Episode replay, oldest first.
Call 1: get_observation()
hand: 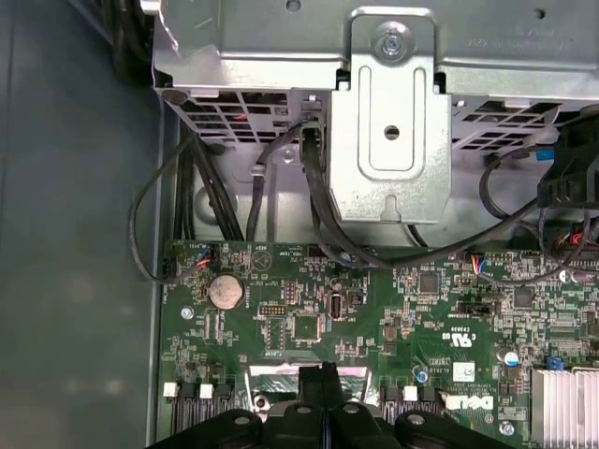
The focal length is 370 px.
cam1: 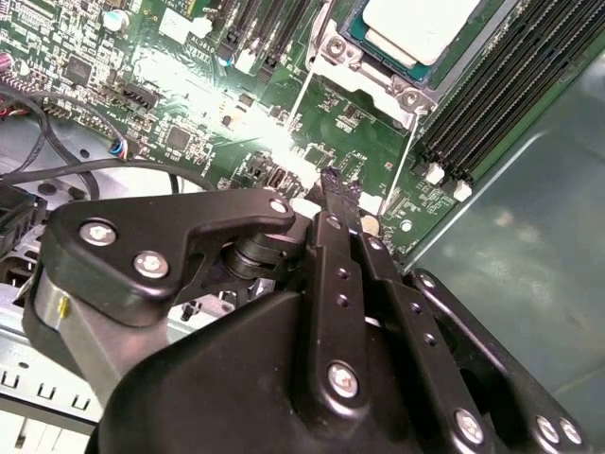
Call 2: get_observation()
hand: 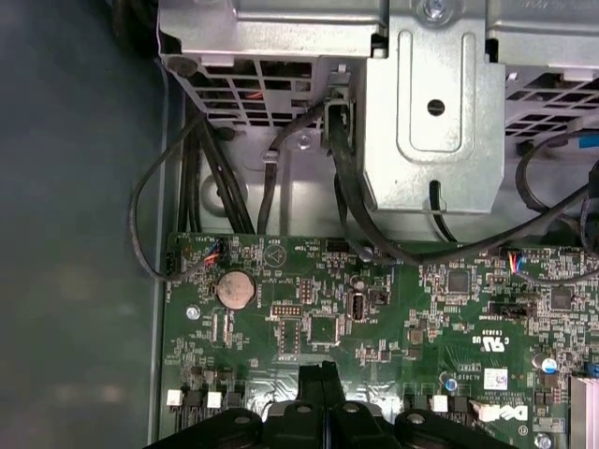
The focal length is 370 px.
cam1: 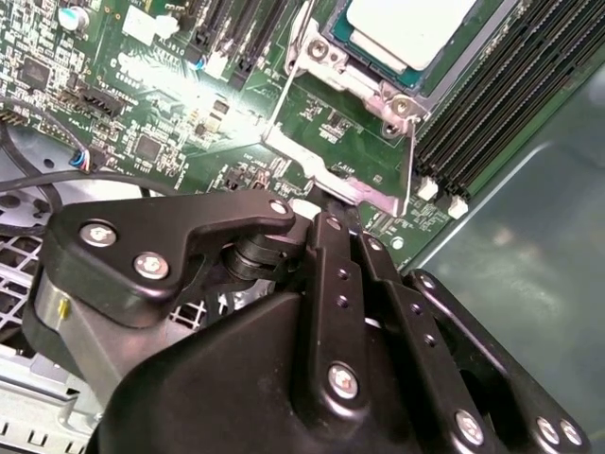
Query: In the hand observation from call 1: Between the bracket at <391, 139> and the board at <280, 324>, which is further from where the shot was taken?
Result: board
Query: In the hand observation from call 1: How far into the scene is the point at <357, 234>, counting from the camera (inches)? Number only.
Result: 9.4
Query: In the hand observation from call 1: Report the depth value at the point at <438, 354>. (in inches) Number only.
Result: 8.8
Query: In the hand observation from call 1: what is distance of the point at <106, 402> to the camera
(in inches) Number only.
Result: 6.6
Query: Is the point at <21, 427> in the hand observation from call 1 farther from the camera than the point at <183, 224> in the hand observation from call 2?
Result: no
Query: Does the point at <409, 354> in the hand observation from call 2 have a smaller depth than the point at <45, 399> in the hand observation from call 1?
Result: no
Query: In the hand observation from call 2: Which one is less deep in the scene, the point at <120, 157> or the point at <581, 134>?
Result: point at <120, 157>
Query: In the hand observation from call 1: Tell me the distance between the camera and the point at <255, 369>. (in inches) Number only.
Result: 8.7
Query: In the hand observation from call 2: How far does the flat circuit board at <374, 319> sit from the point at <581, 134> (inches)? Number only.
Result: 5.7
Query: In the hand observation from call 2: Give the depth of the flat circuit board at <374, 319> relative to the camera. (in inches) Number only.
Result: 8.1
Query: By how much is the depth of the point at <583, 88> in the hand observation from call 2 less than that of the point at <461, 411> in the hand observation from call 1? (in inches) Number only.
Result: 2.9
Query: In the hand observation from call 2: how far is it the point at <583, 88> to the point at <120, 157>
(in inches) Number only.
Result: 7.5
